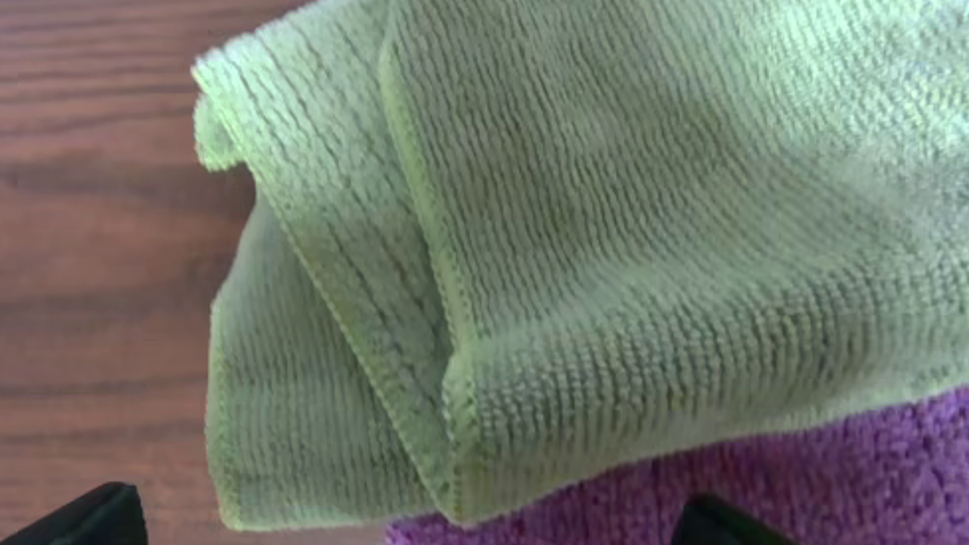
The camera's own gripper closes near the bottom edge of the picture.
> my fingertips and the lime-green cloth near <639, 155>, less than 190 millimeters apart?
Yep.
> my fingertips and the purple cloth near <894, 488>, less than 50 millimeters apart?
Nope.
